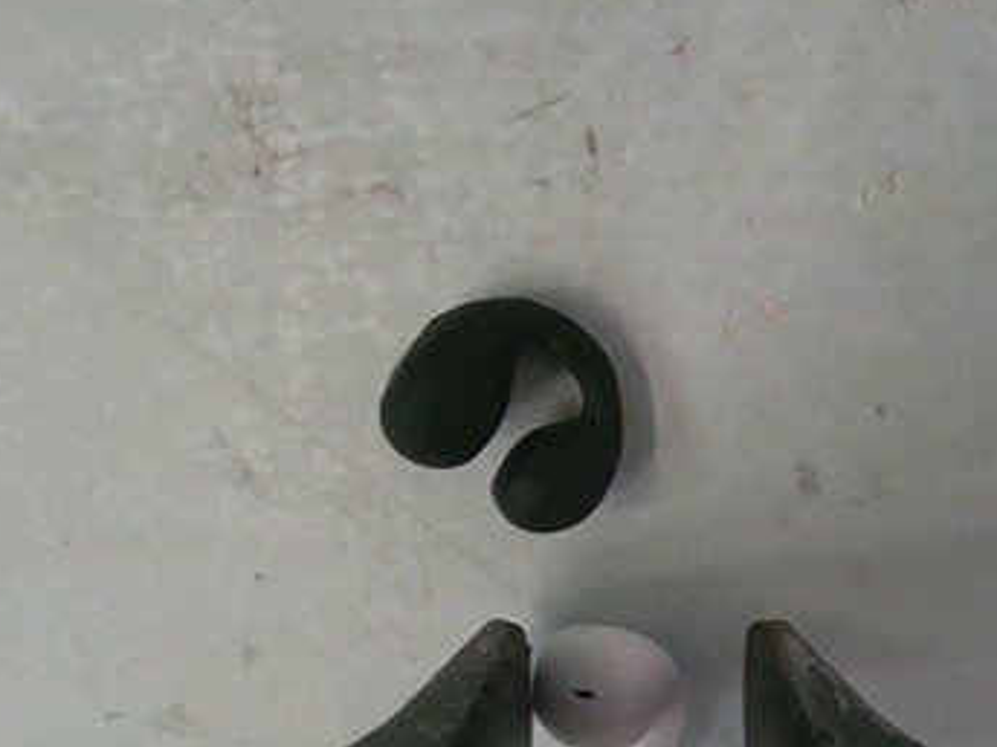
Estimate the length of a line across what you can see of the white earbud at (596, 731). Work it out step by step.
True size ≈ 1.6 cm
Opposite edges: (549, 731), (682, 731)
Size in the image = 682 − 549 = 133 px
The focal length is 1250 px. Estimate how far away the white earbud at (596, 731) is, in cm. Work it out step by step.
Depth = focal length × true size ÷ size in the image = 1250 × 1.6 ÷ 133 = 15.0 cm
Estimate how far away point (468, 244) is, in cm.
13.6
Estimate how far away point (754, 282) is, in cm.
13.3
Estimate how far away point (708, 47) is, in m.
0.124
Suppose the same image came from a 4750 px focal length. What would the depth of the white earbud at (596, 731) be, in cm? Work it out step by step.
Depth = focal length × true size ÷ size in the image = 4750 × 1.6 ÷ 133 = 57.1 cm
